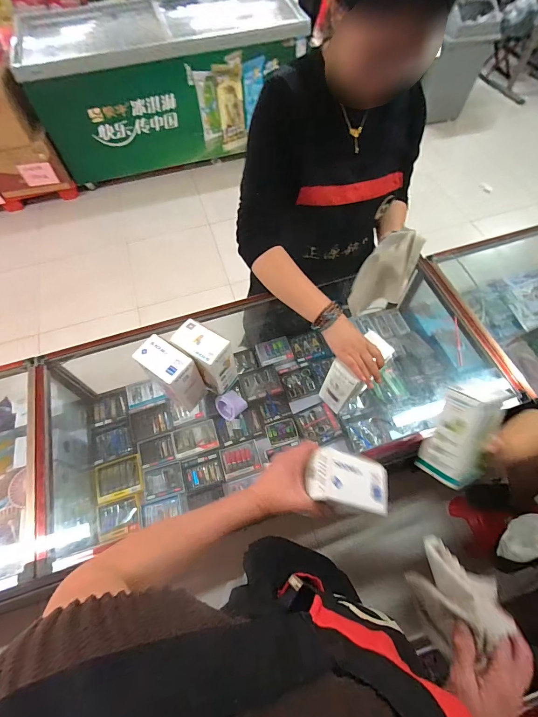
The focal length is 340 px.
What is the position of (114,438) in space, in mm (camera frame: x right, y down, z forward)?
(-500, 260, 1094)

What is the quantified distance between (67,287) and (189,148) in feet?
4.35

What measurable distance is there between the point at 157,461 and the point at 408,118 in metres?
1.12

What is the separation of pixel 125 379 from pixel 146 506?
1.805 ft

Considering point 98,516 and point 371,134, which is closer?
point 371,134

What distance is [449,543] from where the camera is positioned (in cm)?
146.1

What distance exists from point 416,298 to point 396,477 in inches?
33.89

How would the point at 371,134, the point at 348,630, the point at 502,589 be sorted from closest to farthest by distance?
the point at 348,630 → the point at 371,134 → the point at 502,589

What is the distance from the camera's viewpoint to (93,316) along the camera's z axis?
2142mm

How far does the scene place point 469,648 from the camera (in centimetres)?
37.2

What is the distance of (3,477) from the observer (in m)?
0.95

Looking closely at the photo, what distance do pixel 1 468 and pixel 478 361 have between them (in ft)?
4.52

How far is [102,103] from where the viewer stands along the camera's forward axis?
210.0cm

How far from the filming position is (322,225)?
824 mm

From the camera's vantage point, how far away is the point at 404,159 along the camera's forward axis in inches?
32.37

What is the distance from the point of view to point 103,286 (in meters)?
2.17

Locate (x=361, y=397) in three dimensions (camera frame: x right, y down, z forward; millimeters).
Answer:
(306, 130, 1115)

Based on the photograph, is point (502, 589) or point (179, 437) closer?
point (179, 437)

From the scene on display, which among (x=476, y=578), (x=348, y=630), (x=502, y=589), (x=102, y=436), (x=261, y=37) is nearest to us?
(x=348, y=630)

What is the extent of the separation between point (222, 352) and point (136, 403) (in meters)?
0.59

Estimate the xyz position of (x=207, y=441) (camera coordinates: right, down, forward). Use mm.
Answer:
(-199, 268, 1087)

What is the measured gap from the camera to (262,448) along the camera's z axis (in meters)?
1.07
